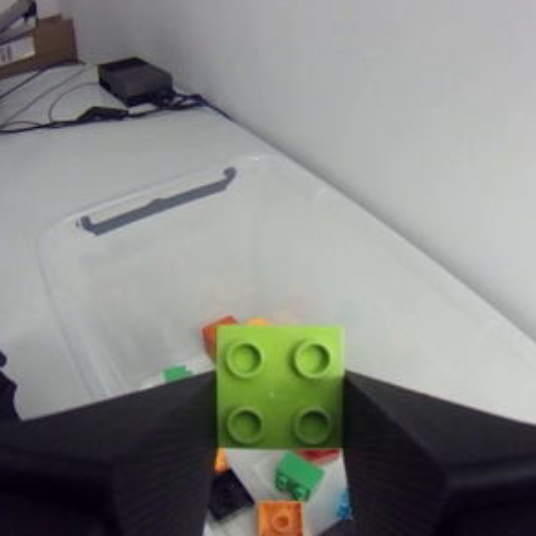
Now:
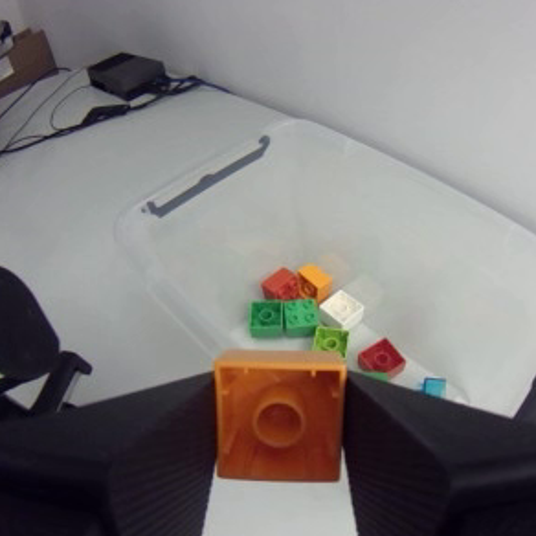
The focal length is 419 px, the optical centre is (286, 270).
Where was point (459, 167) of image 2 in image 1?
[450, 239]
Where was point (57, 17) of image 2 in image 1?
[87, 8]
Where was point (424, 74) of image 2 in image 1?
[431, 132]
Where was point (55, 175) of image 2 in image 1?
[36, 166]
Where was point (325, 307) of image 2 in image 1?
hidden
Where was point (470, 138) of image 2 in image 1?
[468, 209]
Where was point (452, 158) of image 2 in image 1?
[444, 228]
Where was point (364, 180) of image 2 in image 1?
[332, 237]
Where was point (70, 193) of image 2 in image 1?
[44, 188]
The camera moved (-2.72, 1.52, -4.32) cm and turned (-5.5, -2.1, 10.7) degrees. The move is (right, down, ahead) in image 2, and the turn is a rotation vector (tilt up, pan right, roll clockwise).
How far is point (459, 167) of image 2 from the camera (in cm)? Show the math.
In image 1: (450, 239)
Lens distortion: too large to triangulate
Estimated depth: about 52.7 cm
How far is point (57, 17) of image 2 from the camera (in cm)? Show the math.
In image 1: (87, 8)
Lens distortion: too large to triangulate
Estimated depth: about 134.8 cm
